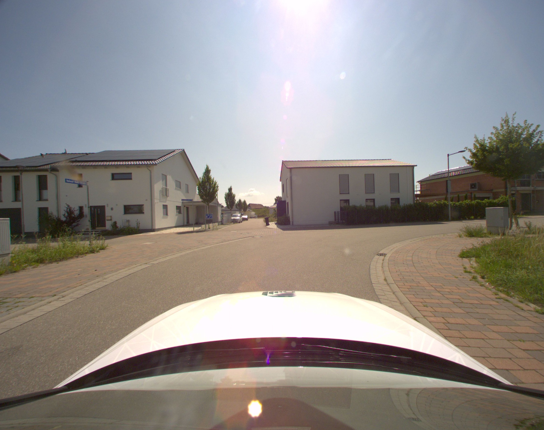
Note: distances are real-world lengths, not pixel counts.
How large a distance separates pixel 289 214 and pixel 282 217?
5.11 feet

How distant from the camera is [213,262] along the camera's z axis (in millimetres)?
6447

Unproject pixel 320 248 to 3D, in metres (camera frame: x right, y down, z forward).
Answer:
(1.94, 1.47, 8.76)

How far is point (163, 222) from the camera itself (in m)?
20.2

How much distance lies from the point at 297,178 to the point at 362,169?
23.2 ft

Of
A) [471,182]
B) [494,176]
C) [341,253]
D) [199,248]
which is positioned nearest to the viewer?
[341,253]

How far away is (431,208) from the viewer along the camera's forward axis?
1984 cm

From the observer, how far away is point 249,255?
24.1 feet

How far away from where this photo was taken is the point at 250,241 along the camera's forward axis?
11.1 m

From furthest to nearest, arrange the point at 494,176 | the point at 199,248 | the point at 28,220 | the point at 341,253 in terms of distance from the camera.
the point at 28,220 → the point at 494,176 → the point at 199,248 → the point at 341,253

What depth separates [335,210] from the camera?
21822mm

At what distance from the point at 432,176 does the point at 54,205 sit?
51.4 meters

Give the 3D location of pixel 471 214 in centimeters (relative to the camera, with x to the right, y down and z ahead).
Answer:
(1982, 7, 2057)

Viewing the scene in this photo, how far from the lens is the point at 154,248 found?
916 centimetres

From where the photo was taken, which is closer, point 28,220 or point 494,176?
point 494,176

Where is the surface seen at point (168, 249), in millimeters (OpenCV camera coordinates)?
(-4708, 1521, 8889)

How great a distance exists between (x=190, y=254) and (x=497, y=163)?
1635 cm

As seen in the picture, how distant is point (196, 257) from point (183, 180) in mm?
20872

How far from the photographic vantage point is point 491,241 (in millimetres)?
5678

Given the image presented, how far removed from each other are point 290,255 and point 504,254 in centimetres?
555

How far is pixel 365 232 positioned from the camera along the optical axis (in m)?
13.8

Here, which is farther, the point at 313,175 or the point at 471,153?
the point at 313,175
